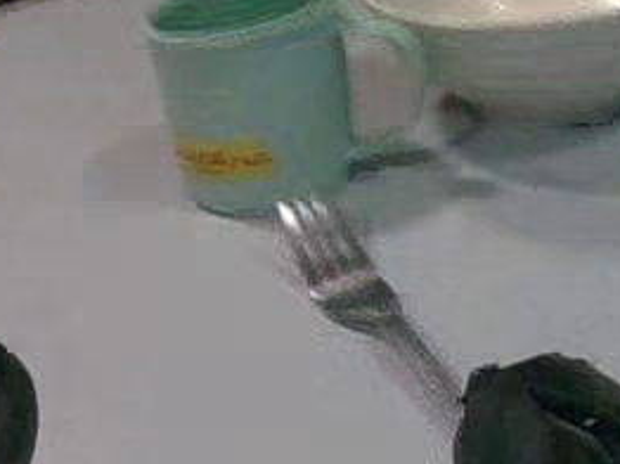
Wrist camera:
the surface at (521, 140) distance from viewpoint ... 17 in
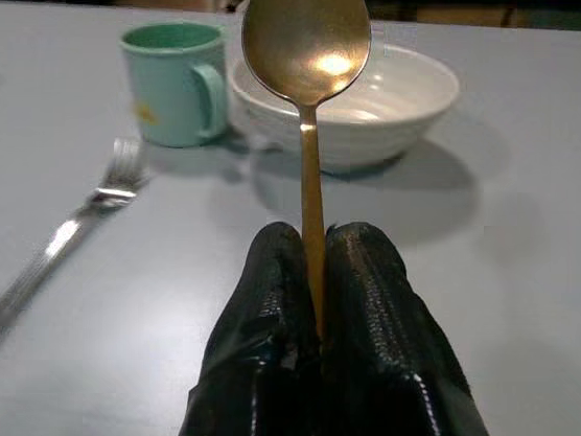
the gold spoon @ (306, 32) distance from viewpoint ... 5 in
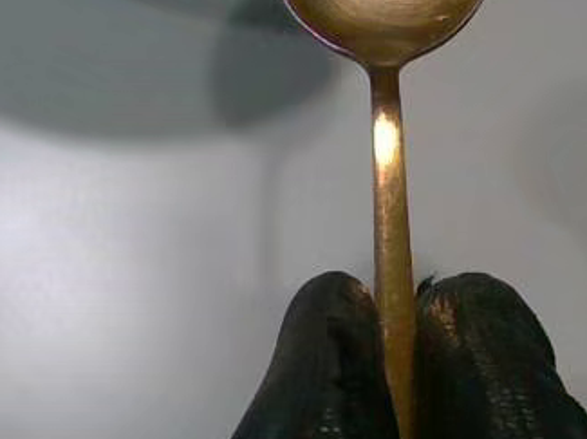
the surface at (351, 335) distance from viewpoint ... 3 in
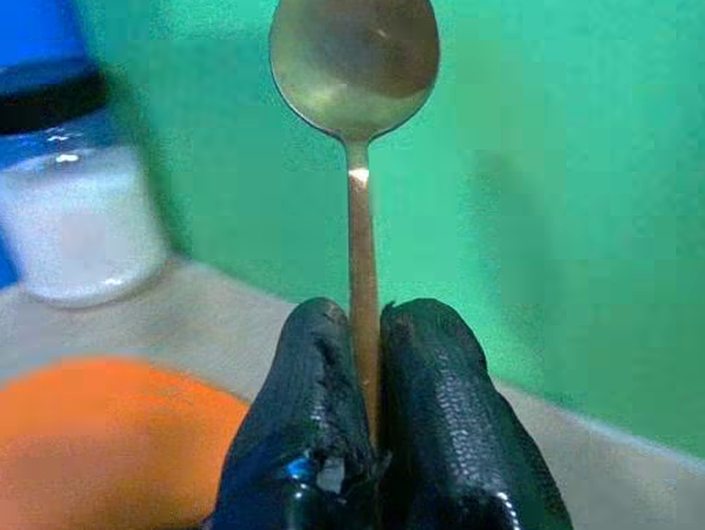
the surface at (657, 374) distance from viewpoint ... 10 in
